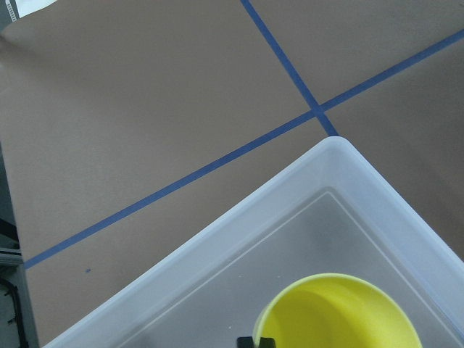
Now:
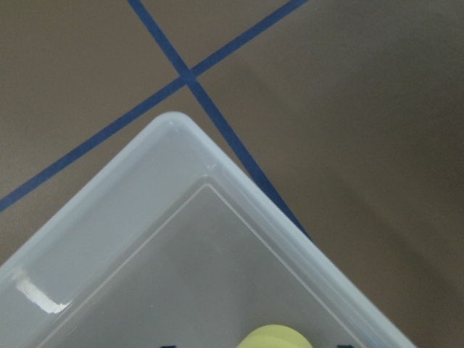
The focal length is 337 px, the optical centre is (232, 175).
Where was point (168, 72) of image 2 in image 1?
[302, 106]
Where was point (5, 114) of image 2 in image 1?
[176, 125]
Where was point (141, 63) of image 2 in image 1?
[281, 97]
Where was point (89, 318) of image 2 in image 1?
[230, 280]
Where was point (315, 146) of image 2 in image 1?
[418, 173]
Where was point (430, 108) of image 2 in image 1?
out of view
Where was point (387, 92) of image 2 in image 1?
out of view
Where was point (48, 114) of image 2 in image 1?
[208, 128]
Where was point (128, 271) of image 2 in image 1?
[262, 249]
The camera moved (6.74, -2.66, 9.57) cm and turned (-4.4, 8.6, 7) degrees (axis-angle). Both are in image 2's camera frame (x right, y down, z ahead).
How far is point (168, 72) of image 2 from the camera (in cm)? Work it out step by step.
Same point in image 1: (302, 106)
Lens distortion: small
With the camera's turn undone = (302, 106) rotated by (4.4, -8.6, -7) degrees = (241, 75)
Shift in x = 241 − 168 = 73 px
Pixels from centre = 241 − 232 = 9 px
Depth = (focal length × move right − pixels from centre × move ahead) / shift = (337 × 6.74 − 9 × 9.57) / 73 = (2271.38 − 86.13) / 73 = 2185.25 / 73 = 29.9 cm
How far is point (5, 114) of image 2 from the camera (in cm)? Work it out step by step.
Same point in image 1: (176, 125)
Lens distortion: small
With the camera's turn undone = (176, 125) rotated by (4.4, -8.6, -7) degrees = (113, 107)
Shift in x = 113 − 5 = 108 px
Pixels from centre = 113 − 232 = -119 px
Depth = (focal length × move right − pixels from centre × move ahead) / shift = (337 × 6.74 − (-119) × 9.57) / 108 = (2271.38 − (-1138.83)) / 108 = 3410.21 / 108 = 31.6 cm
